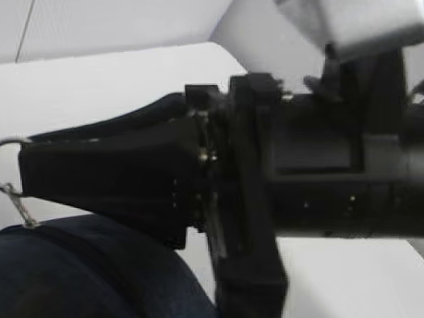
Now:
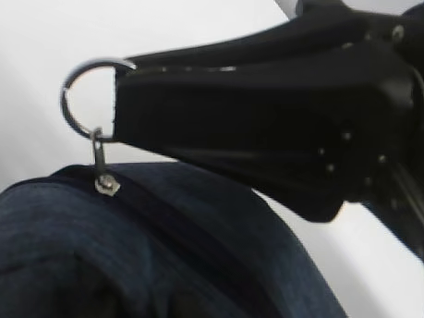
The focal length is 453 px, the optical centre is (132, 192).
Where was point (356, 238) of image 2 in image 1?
[341, 288]
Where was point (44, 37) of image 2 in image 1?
[40, 118]
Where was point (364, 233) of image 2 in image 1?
[350, 283]
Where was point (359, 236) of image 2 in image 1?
[345, 286]
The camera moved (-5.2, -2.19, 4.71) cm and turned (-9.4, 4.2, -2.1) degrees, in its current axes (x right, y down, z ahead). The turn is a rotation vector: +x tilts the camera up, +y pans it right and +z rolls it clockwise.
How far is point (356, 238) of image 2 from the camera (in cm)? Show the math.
Same point in image 1: (341, 288)
Lens distortion: small
Without the rotation = (341, 288) rotated by (9.4, -4.2, 2.1) degrees = (296, 217)
Parallax in x = 296 - 356 = -60 px
Pixels from centre = 296 - 132 = 164 px
Depth = (focal length · move right - pixels from centre · move ahead) / parallax = (453 · (-5.2) - 164 · 4.71) / (-60) = (-2355.6 - 772.44) / (-60) = -3128.04 / (-60) = 52.1 cm
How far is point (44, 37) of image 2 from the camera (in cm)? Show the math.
Same point in image 1: (40, 118)
Lens distortion: small
Without the rotation = (40, 118) rotated by (9.4, -4.2, 2.1) degrees = (4, 32)
Parallax in x = 4 - 44 = -40 px
Pixels from centre = 4 - 132 = -128 px
Depth = (focal length · move right - pixels from centre · move ahead) / parallax = (453 · (-5.2) - (-128) · 4.71) / (-40) = (-2355.6 - (-602.88)) / (-40) = -1752.72 / (-40) = 43.8 cm
